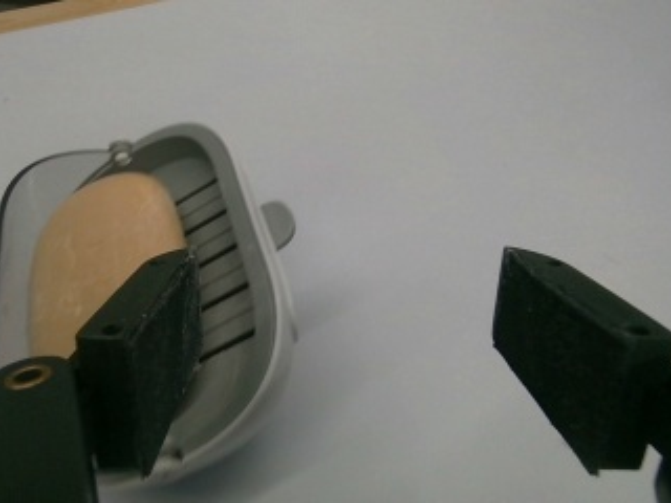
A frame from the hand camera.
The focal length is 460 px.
depth check: point (265, 118) vs the orange soap at pixel (101, 252), which is farther Point (265, 118).
depth check: point (179, 47) vs point (263, 149), which is farther Point (179, 47).
depth check: point (508, 235) vs point (252, 363), which is farther Point (508, 235).
depth check: point (386, 162) vs point (294, 271), which is farther Point (386, 162).
In the actual world, the orange soap at pixel (101, 252) is how far from point (294, 271)? (Unit: mm) Roughly 90 mm.
